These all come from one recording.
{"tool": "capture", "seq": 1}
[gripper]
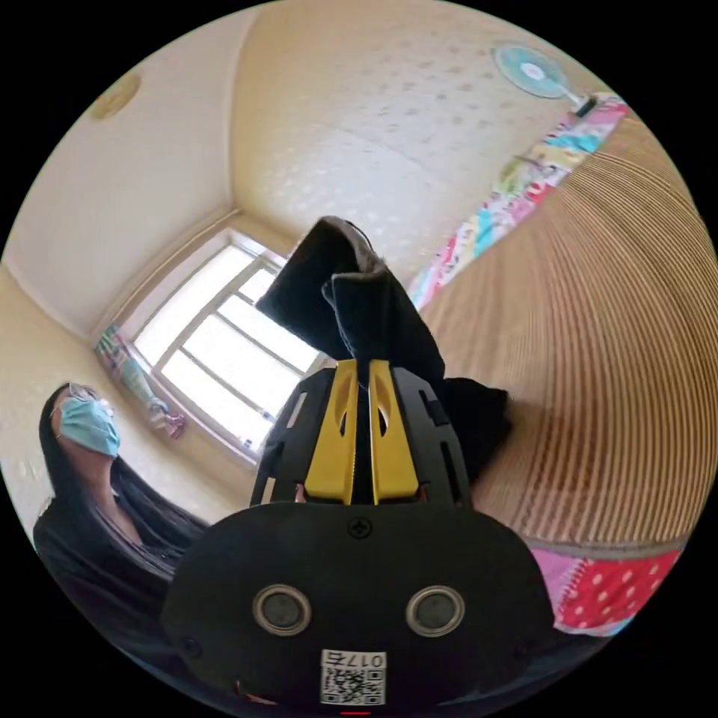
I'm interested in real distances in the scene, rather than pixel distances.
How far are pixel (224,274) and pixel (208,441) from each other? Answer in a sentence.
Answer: It comes to 6 ft.
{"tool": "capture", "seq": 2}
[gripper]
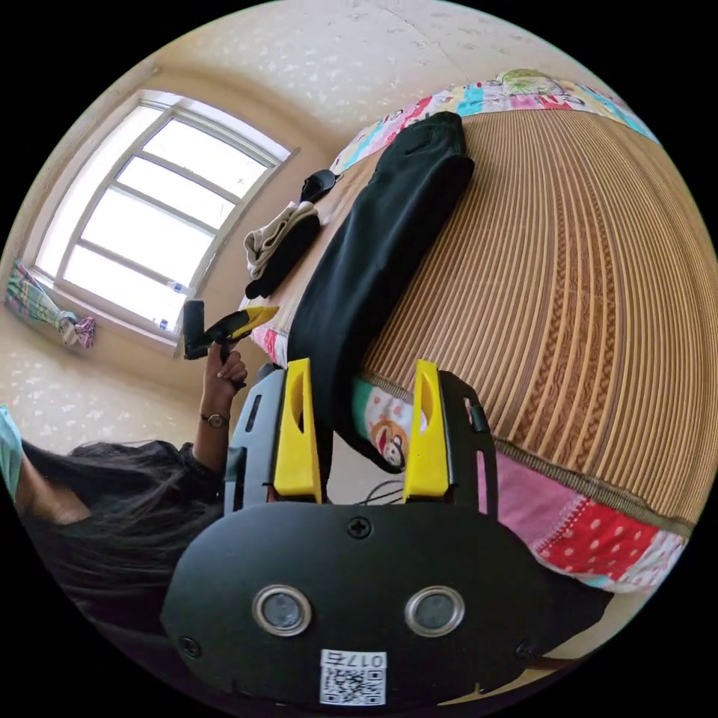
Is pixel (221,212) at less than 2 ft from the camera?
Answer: No.
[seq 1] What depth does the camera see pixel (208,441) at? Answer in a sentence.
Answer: That's 4 ft.
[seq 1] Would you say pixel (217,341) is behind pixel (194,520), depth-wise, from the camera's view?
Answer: Yes.
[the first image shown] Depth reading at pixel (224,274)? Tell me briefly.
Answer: Roughly 6 ft from the viewpoint.
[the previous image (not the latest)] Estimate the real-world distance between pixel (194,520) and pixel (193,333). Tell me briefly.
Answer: Looks like 5 ft.
